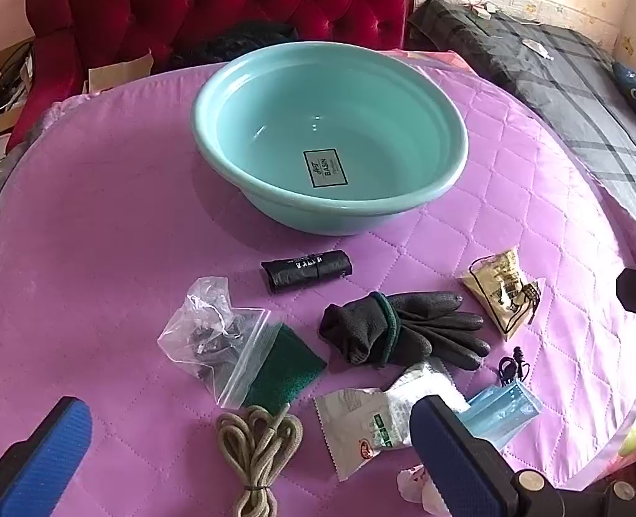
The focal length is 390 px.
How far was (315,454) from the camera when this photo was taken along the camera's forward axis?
0.920 ft

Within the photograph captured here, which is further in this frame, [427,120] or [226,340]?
[427,120]

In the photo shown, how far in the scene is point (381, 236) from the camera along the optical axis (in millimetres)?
396

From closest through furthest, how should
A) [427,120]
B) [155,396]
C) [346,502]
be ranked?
[346,502]
[155,396]
[427,120]

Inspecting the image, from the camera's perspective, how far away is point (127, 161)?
1.377ft

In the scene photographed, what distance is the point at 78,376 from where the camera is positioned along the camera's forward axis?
28.4cm

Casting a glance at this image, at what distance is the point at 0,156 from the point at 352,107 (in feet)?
3.346

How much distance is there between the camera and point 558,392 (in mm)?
316

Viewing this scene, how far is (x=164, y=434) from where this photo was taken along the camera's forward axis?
273mm

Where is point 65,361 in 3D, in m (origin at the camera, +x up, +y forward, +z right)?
(-0.093, 0.289, -0.230)

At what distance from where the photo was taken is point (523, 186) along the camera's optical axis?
44.6cm

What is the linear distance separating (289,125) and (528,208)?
1.036 ft

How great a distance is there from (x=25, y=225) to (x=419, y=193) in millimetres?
426

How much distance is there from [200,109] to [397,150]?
9.18 inches

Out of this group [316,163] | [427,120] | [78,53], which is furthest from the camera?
[78,53]

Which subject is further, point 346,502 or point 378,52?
point 378,52

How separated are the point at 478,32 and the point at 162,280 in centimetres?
137.9

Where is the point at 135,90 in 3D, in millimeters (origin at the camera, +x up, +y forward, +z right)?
(263, 497, -265)

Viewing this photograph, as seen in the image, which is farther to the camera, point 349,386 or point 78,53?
point 78,53

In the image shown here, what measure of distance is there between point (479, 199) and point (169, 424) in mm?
407

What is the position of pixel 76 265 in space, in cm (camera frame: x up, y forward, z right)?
(-0.3, 34.1, -24.8)

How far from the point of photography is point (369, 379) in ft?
1.043

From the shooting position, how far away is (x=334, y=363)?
32.3 cm
